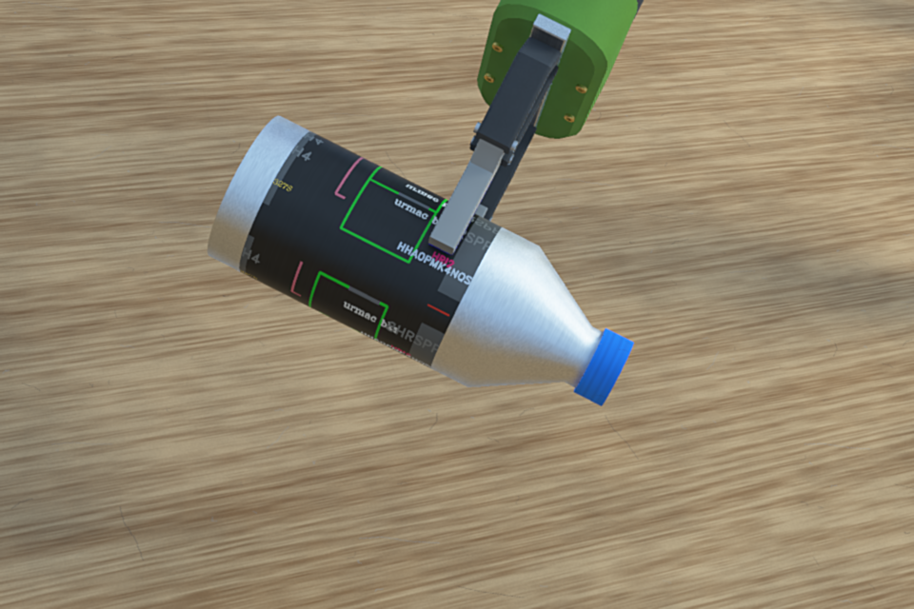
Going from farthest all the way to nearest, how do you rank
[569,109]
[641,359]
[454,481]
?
[641,359] → [454,481] → [569,109]

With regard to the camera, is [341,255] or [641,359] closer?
[341,255]

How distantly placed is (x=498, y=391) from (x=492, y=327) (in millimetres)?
203

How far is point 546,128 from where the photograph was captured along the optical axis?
814 mm

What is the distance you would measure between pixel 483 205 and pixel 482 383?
3.85 inches

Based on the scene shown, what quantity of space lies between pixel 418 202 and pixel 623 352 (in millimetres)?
104

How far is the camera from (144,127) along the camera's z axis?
1057 millimetres

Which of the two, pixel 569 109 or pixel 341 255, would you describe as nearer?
pixel 341 255

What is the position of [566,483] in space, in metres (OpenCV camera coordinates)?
(0.053, 0.087, 0.863)

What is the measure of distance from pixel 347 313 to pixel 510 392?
203 millimetres

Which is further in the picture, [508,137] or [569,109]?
[569,109]

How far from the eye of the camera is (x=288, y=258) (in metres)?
0.72

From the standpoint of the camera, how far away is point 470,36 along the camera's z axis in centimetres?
124.3

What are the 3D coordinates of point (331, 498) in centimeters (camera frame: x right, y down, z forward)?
(-5.8, 8.9, 82.1)

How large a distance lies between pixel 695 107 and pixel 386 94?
0.22 m

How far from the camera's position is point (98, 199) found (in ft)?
3.23

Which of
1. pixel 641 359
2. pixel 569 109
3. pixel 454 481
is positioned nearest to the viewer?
pixel 569 109

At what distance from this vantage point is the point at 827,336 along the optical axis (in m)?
1.02

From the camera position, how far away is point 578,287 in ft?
3.31

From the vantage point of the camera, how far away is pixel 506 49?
0.76 meters

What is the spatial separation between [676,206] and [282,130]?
42.8cm

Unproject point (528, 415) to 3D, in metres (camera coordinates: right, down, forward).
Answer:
(0.036, 0.056, 0.902)

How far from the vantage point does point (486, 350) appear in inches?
28.20
